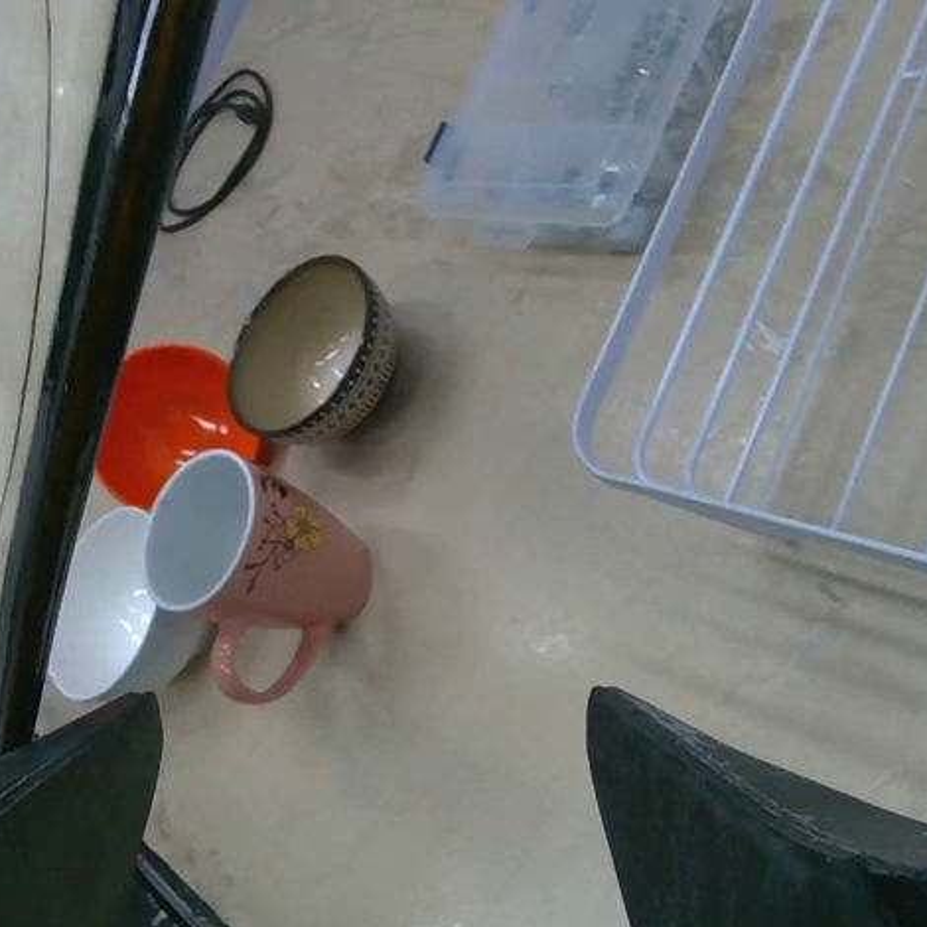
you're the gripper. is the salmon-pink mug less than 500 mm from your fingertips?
Yes.

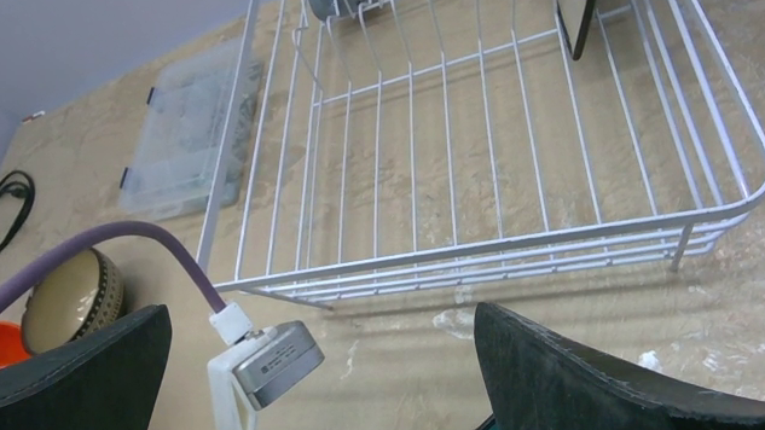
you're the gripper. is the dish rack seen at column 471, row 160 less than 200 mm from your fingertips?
No.

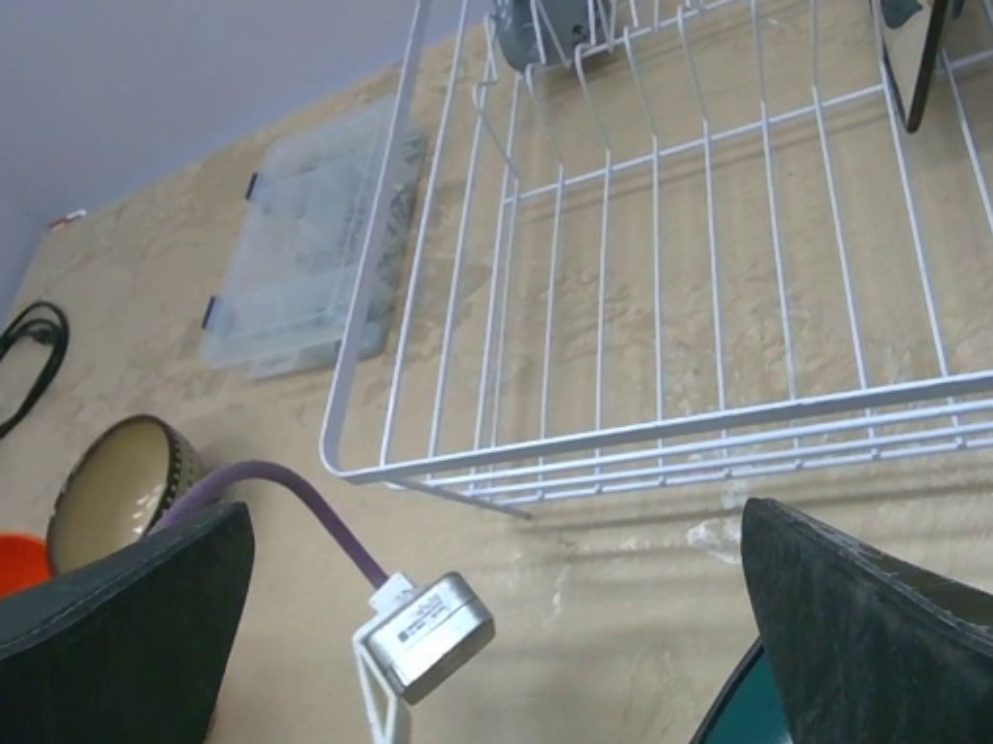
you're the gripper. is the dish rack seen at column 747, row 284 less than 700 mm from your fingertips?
Yes.

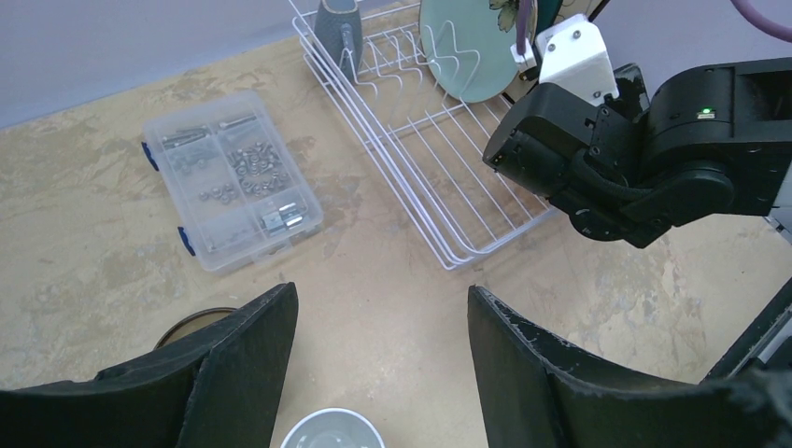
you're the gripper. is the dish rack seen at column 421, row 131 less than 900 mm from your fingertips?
Yes.

